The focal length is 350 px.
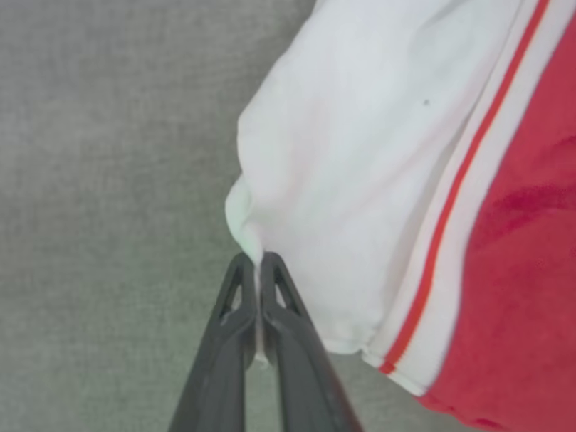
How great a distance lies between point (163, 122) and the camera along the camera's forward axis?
0.158 m

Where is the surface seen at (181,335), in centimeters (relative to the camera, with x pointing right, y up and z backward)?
(-4.8, -5.4, -15.4)

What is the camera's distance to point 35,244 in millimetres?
155

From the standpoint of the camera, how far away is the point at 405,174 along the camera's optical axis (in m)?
0.146

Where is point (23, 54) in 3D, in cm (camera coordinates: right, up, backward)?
(-13.4, 8.2, -16.3)

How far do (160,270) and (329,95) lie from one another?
10.4 cm

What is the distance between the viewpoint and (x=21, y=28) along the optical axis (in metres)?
0.164

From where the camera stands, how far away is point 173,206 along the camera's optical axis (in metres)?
0.156

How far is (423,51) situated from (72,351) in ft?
0.672

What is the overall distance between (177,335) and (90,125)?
0.350ft

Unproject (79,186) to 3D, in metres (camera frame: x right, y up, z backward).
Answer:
(-0.098, 0.014, -0.157)

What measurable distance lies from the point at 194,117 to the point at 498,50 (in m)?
0.132

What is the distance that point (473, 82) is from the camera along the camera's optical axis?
149 mm

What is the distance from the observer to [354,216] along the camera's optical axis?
0.137 m

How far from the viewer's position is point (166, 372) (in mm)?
154

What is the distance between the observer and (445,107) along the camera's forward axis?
14.7 centimetres

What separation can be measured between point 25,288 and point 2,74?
109 millimetres

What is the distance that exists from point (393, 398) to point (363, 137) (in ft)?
0.370
